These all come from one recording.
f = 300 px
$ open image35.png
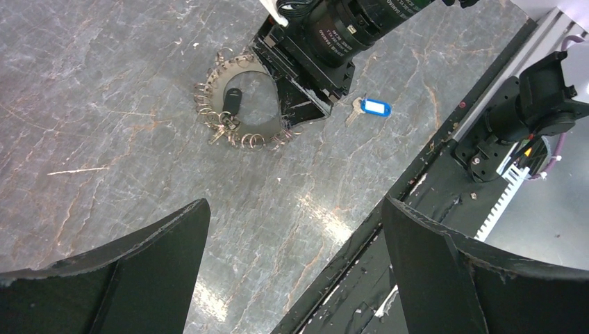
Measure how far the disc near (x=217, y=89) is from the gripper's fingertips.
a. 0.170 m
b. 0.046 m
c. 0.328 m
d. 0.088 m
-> c
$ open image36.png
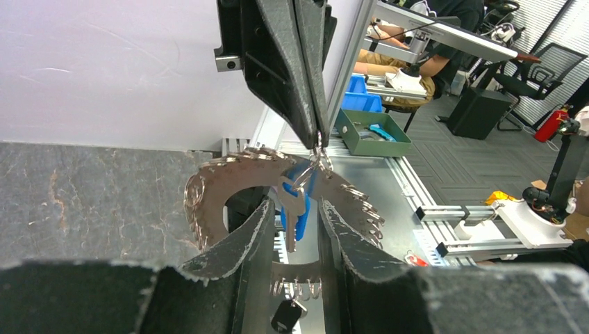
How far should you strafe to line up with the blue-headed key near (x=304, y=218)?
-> 0.005 m right
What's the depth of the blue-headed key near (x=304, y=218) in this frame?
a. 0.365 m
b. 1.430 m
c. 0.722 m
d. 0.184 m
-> d
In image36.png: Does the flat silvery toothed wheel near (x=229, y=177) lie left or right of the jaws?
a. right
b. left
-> b
